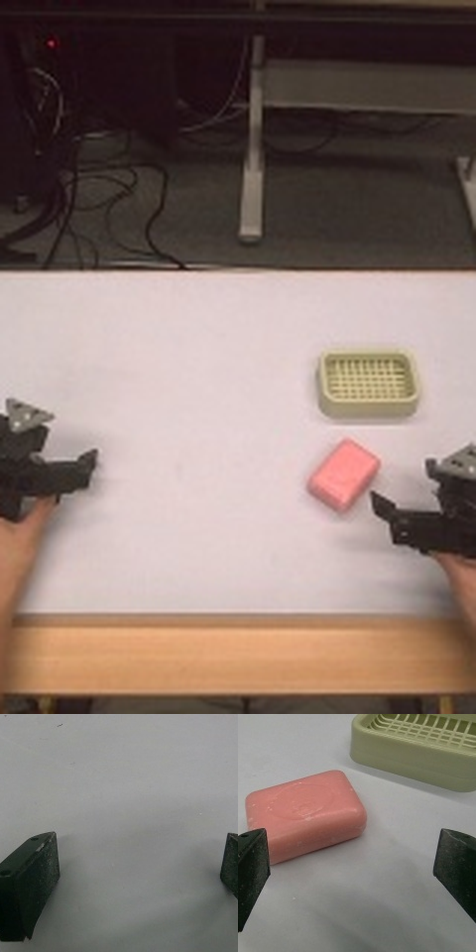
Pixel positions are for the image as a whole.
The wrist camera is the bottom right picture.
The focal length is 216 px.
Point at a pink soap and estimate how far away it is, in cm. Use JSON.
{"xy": [305, 813], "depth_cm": 13.8}
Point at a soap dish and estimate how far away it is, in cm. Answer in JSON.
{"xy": [428, 746], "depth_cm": 16.6}
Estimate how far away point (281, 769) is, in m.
0.21
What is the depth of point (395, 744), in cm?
17.8
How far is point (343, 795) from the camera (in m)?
0.14
